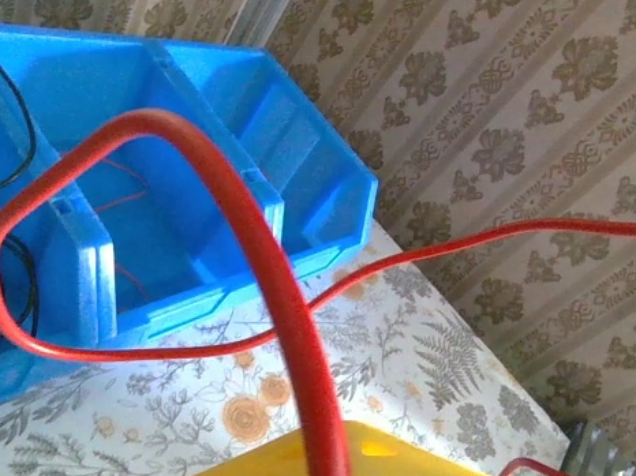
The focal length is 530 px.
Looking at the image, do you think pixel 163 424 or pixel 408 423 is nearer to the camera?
pixel 163 424

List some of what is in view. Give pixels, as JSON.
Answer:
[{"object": "red cable", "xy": [281, 295]}, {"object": "blue bin", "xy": [199, 199]}]

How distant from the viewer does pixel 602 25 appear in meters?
0.563

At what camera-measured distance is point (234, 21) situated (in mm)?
803

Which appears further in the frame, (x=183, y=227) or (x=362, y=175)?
(x=362, y=175)

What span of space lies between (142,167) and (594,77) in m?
0.487

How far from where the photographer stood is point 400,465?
0.072m

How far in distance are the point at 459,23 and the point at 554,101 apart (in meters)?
0.150

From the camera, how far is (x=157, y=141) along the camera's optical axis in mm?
491

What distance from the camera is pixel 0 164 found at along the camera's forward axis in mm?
342

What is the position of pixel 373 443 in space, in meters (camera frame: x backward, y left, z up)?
(-0.081, -0.009, -0.032)

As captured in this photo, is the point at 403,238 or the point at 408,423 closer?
the point at 408,423

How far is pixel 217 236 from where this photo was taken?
46.0cm

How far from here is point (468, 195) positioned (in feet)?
2.281

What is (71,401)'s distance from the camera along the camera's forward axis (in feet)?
1.165

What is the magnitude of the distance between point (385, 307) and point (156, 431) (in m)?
0.302

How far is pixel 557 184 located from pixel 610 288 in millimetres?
138

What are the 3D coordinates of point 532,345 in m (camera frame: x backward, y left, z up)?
(-0.694, -0.285, -0.143)
